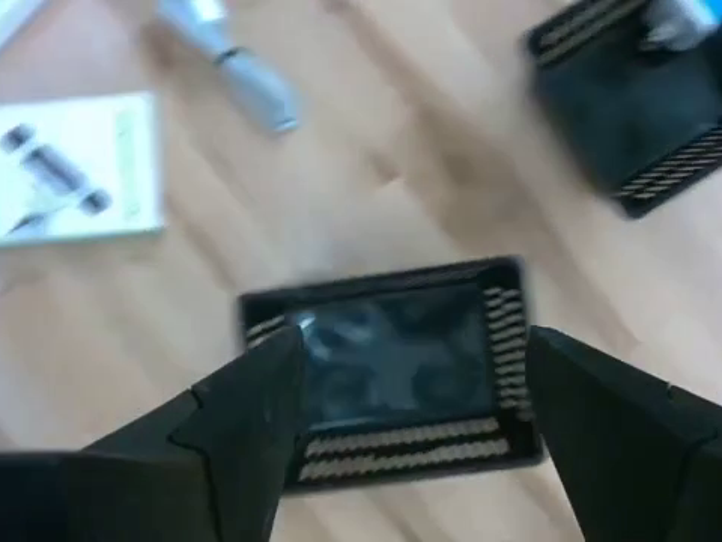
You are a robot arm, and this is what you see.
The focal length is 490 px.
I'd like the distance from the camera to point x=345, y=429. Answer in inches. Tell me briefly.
Maybe 12.2 inches.
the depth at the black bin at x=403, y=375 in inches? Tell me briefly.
The camera is 12.2 inches from the black bin at x=403, y=375.
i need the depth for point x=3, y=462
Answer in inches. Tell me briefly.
The camera is 1.4 inches from point x=3, y=462.
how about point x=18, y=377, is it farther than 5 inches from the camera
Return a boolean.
true
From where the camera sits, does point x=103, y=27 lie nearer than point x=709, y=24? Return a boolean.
false
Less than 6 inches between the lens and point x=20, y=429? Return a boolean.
false
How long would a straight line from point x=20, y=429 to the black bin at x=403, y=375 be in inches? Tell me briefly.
The distance is about 10.1 inches.
